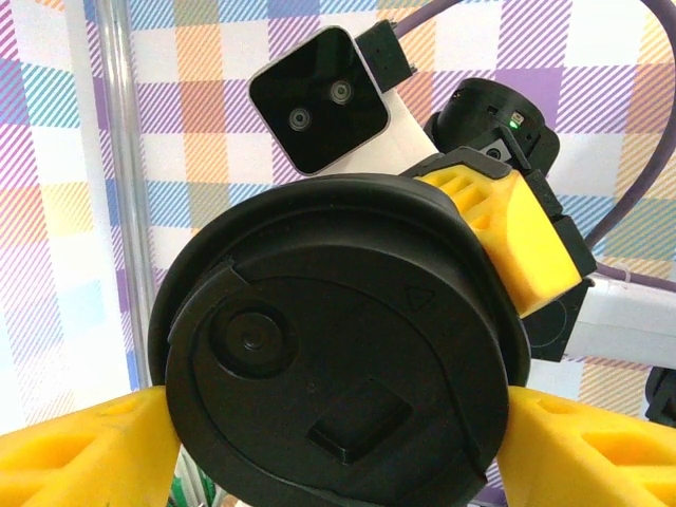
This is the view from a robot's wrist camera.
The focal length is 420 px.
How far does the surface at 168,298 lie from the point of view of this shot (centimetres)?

9.1 centimetres

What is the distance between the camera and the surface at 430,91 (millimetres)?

629 millimetres

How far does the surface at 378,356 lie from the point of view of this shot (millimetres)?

79 millimetres

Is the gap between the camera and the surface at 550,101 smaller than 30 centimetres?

no

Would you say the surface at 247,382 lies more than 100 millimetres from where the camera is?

no

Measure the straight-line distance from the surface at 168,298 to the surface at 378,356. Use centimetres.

4.8 centimetres

